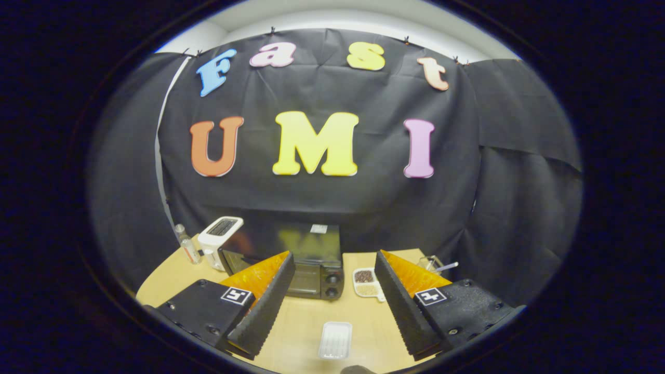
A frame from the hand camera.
point (328,135) depth: 65 cm
the black toaster oven @ (306,259) / point (381,217) distance: 45 cm
distance from camera to point (451,188): 70 cm
camera-to-black toaster oven @ (306,259) distance: 36 cm
range the white pop-up toaster @ (220,236) to point (328,135): 60 cm
